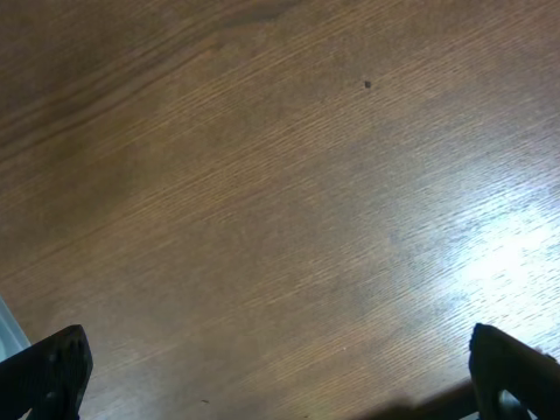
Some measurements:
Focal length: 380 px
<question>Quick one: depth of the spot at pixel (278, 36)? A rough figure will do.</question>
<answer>Approximately 26 cm.</answer>
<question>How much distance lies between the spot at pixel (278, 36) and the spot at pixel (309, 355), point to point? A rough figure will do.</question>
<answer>24 cm or so.</answer>
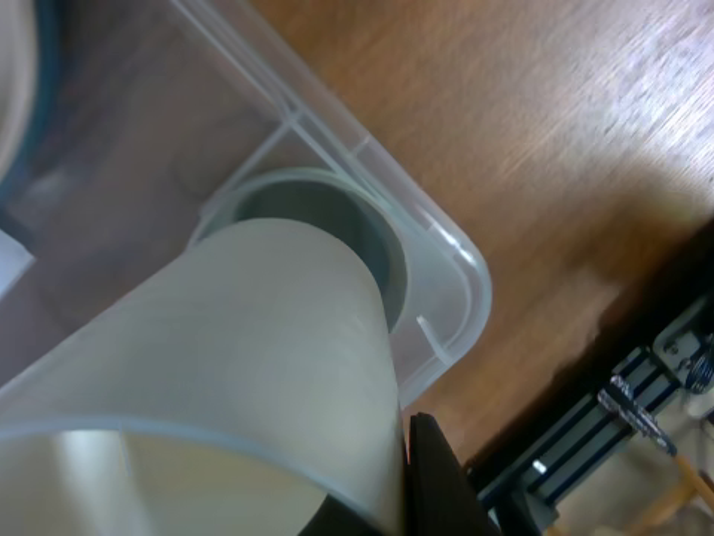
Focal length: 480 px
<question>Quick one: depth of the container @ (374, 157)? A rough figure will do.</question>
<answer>Approximately 27 cm.</answer>
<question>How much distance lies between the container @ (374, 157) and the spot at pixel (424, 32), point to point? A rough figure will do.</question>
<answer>7 cm or so.</answer>
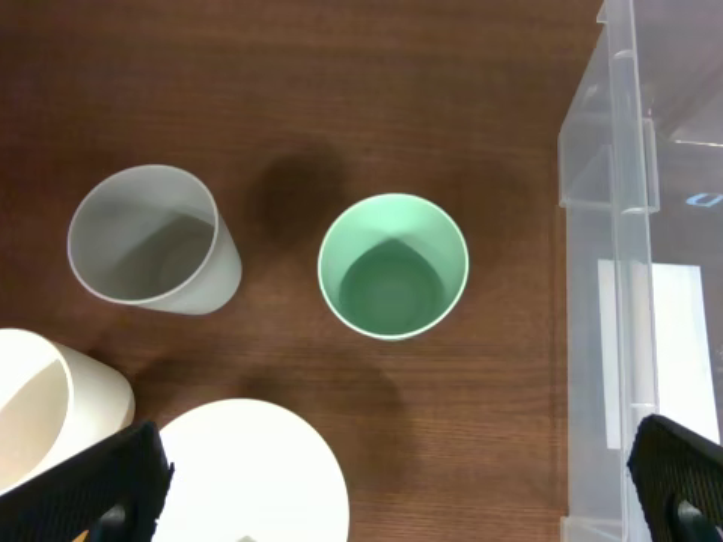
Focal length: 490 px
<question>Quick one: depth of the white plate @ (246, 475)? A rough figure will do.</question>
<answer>Approximately 30 cm.</answer>
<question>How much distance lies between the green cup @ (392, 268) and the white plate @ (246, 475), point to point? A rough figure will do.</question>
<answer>16 cm or so.</answer>
